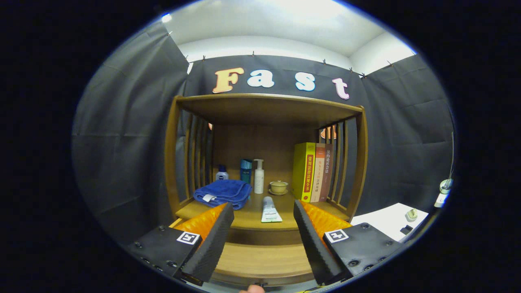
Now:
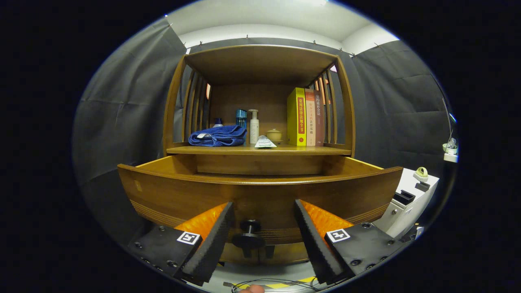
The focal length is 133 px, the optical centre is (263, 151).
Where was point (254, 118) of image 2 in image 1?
[259, 168]
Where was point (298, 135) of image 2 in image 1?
[304, 193]
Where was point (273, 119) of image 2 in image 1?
[279, 166]
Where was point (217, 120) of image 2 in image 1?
[221, 167]
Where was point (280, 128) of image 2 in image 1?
[285, 178]
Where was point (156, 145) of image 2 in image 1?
[157, 178]
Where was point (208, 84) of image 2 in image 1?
[210, 124]
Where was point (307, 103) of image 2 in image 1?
[317, 160]
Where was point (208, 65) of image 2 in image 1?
[208, 110]
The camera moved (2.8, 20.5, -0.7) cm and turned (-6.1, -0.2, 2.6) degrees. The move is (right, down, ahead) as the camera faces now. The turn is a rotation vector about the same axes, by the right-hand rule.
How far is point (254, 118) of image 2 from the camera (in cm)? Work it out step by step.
Match in image 1: (259, 168)
Lens distortion: too large to triangulate
Estimated depth ≈ 62.5 cm
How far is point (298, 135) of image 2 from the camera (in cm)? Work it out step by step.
Match in image 1: (304, 193)
Lens distortion: too large to triangulate
Estimated depth ≈ 50.8 cm
